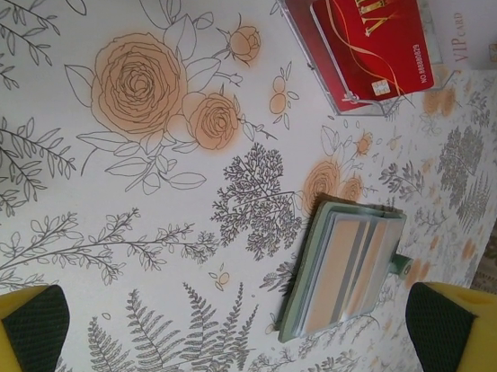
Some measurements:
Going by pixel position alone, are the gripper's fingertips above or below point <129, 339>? above
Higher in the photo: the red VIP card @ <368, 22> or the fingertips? the red VIP card @ <368, 22>
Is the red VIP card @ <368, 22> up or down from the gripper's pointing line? up
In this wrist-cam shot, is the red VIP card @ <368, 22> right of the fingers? yes
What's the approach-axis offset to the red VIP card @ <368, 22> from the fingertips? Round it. 0.12m
